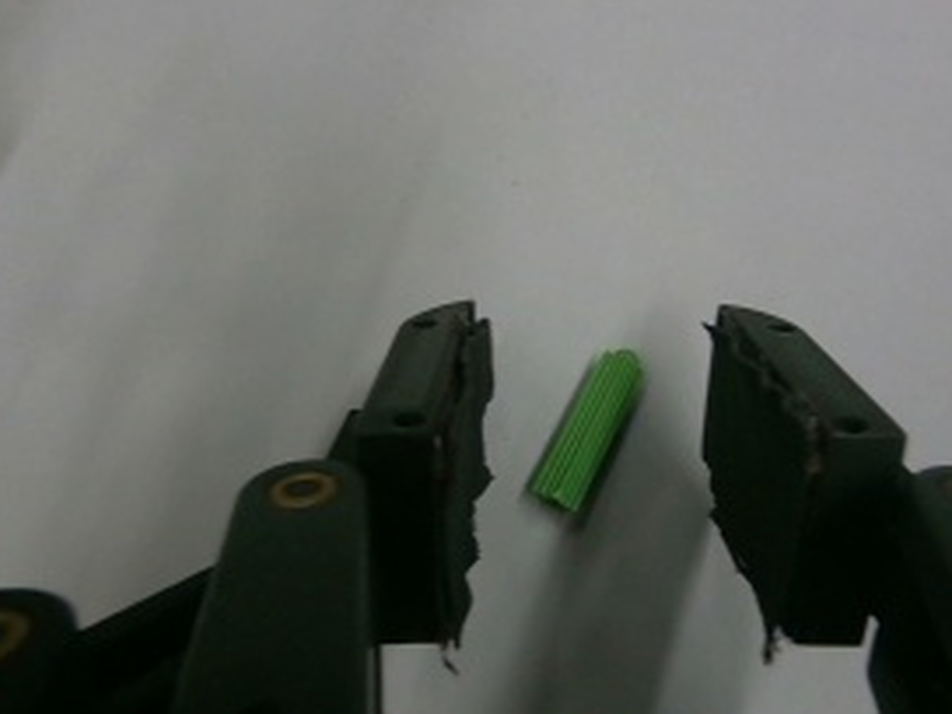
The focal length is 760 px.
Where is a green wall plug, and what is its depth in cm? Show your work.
Pixel: (586, 435)
Edges: (553, 506), (630, 352)
Apparent size = √((630 - 553)² + (506 - 352)²) = 172 px
True size ≈ 2.6 cm
Depth = focal length · true size / apparent size = 760 · 2.6 / 172 = 11.5 cm
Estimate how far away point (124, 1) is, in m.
0.135
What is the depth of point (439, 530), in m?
0.073
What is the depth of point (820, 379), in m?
0.078
